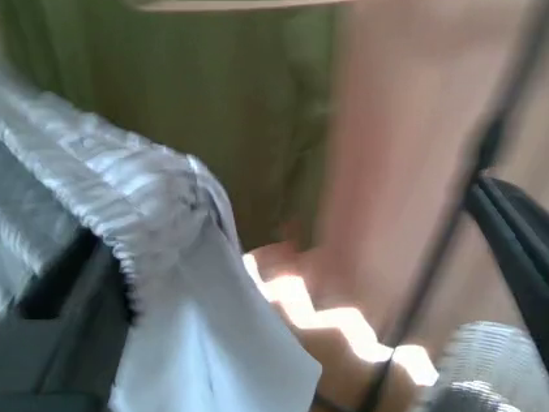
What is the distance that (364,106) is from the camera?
0.755 meters

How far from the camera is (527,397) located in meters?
0.653

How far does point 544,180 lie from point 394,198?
0.264 m

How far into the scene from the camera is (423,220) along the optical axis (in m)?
0.845

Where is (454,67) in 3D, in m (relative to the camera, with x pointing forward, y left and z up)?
(0.649, -0.283, 0.218)

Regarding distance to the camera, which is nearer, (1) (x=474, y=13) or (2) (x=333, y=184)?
(1) (x=474, y=13)

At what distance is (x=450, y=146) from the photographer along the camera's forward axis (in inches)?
28.64

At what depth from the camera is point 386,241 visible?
0.921m

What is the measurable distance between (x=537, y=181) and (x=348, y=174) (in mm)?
337

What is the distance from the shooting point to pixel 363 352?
1.006 metres

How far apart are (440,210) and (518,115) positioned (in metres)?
0.231

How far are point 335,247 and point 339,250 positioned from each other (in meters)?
0.015

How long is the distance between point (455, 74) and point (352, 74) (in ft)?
0.557

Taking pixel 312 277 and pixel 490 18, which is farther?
pixel 312 277

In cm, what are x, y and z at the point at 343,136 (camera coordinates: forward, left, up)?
(81.0, -13.4, 13.4)

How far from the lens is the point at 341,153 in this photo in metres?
0.834

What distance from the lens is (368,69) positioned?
2.340 feet

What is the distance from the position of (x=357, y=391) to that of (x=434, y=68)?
0.700 m

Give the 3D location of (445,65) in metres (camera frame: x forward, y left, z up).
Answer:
(0.655, -0.271, 0.222)

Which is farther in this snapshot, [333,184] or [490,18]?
[333,184]

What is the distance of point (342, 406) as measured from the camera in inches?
35.71
